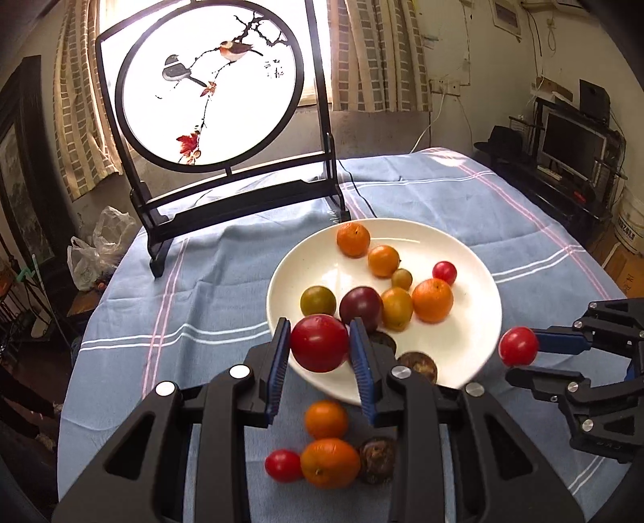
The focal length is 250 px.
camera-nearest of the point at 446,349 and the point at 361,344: point at 361,344
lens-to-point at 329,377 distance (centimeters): 19.7
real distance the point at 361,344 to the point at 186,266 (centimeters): 35.2
